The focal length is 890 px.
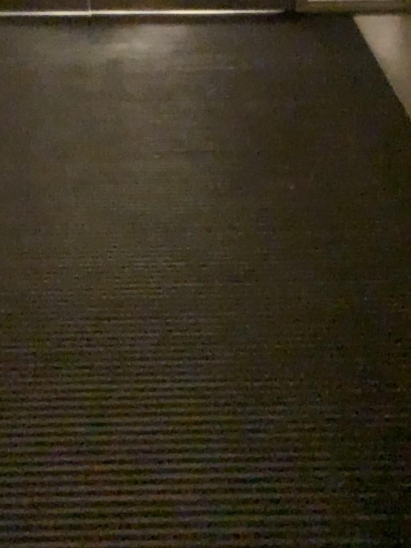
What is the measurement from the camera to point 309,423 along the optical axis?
215cm

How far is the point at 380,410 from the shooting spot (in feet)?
7.16

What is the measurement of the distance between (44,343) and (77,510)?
627 mm

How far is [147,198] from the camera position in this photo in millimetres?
3186

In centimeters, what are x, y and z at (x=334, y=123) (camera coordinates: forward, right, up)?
(374, 55, 64)

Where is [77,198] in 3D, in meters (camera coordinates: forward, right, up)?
(3.19, -0.46, 0.27)

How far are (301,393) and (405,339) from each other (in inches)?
14.9

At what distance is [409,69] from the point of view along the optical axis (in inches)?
171

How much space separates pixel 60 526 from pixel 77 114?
235 cm

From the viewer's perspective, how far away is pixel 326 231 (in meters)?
2.96

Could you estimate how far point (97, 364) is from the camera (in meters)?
2.35

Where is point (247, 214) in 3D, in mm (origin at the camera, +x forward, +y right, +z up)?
(3067, 145, 204)

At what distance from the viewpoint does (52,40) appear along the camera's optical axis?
482 cm

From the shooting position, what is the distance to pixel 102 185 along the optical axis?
10.7 ft

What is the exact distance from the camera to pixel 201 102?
3968 mm
